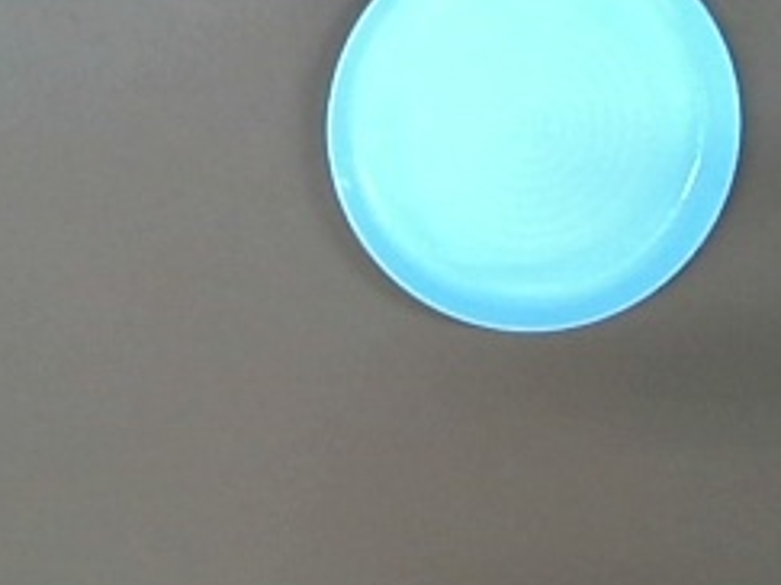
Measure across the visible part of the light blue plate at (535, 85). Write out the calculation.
True span ≈ 18.5 cm
Edge pixels: (329, 125), (740, 125)
Span in pixels = 740 − 329 = 411 px
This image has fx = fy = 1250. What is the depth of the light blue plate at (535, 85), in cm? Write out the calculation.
Distance = focal length × true span / span in pixels = 1250 × 18.5 / 411 = 56.3 cm
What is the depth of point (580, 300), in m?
0.577
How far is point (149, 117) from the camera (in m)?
0.586
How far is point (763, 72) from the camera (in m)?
0.570
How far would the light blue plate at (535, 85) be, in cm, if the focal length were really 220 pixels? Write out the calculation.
Distance = focal length × true span / span in pixels = 220 × 18.5 / 411 = 9.9 cm
